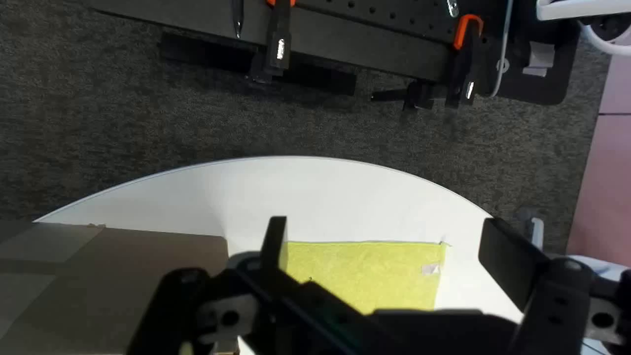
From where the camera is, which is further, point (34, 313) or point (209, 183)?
point (209, 183)

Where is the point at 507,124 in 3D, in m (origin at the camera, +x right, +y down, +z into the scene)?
(0.811, -0.235, 1.549)

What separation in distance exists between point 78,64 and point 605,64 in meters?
2.096

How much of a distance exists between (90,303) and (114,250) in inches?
4.53

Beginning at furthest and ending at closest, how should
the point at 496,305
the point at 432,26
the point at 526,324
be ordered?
the point at 496,305, the point at 432,26, the point at 526,324

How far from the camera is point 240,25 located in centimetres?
38.5

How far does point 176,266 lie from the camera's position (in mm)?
400

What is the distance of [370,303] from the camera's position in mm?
598

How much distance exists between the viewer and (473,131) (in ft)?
4.957

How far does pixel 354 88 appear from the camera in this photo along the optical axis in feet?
4.298

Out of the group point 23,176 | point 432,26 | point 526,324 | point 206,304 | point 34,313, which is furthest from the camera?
point 23,176

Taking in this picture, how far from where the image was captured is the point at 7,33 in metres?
1.019

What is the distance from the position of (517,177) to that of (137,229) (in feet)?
5.282

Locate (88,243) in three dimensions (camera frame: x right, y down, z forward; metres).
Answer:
(-0.263, 0.074, 0.417)

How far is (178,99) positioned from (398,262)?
0.915 meters

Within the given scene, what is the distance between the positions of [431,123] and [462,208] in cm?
90.6

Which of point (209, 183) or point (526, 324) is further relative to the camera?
point (209, 183)

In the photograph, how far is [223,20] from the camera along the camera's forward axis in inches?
14.92

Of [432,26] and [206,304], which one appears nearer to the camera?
[206,304]

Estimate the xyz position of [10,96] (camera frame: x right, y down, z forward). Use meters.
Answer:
(-0.891, -0.239, 1.050)

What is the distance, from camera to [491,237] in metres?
0.151

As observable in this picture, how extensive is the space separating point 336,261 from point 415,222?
0.476ft

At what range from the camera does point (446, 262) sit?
62.3 cm
